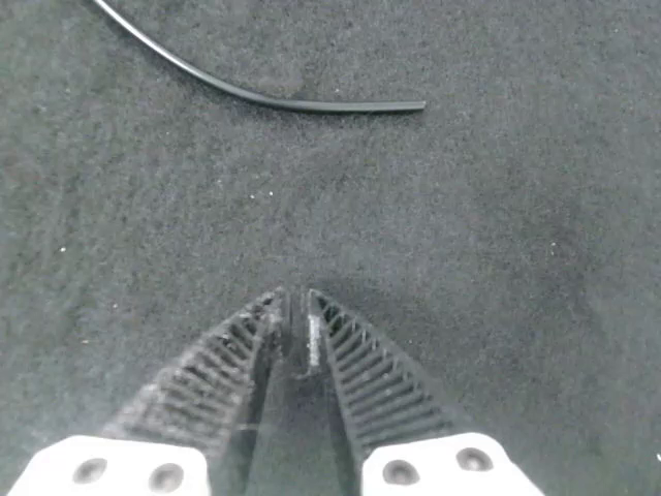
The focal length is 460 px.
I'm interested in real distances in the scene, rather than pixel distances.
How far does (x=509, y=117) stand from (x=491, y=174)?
0.021 meters

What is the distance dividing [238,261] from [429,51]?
92 millimetres

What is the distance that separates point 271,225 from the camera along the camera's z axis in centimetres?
13.9

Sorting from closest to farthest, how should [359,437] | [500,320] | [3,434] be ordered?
[359,437] < [3,434] < [500,320]

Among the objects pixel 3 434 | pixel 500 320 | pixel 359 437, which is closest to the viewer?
pixel 359 437

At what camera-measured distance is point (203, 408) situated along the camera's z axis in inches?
3.23

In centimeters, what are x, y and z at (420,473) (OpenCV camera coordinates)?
(1.2, 3.3, 6.9)

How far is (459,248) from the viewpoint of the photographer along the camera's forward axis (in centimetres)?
14.9

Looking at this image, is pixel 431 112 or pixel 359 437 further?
pixel 431 112

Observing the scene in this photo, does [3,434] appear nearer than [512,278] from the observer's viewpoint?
Yes

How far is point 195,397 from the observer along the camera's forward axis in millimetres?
84

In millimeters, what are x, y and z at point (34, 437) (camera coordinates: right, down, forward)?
(-81, 50, 122)

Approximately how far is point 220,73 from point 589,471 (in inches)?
6.75

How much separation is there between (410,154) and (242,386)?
0.093 metres

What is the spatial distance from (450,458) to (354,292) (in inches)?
2.90

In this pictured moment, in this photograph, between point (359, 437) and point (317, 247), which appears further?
point (317, 247)

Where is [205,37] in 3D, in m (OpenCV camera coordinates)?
(-0.041, -0.063, 0.140)

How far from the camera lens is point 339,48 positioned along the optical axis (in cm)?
14.8

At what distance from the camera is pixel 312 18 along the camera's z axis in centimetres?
14.7

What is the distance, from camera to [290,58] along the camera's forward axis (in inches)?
5.68

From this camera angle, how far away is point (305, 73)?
14.5cm

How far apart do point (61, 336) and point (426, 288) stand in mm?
105

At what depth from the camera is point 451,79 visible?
154mm
